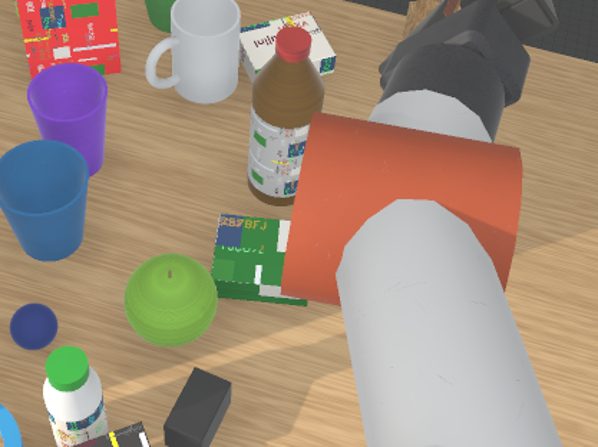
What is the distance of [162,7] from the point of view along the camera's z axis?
1061 millimetres

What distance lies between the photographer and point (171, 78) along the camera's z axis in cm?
102.5

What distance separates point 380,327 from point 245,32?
69.3cm

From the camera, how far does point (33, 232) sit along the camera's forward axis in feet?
2.856

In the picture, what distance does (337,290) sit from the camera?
49.9 cm

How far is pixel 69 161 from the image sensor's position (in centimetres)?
89.7

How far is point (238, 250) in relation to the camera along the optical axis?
908mm

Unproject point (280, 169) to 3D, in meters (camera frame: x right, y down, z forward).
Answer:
(-0.017, -0.049, 0.930)

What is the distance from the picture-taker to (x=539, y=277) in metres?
0.954

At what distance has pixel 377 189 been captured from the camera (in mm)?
481

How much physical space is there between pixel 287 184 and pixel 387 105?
398mm

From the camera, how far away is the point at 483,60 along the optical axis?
595mm

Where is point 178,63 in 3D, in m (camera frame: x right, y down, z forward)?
(-0.121, -0.161, 1.012)

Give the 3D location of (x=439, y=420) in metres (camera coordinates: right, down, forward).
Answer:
(0.052, 0.072, 0.379)
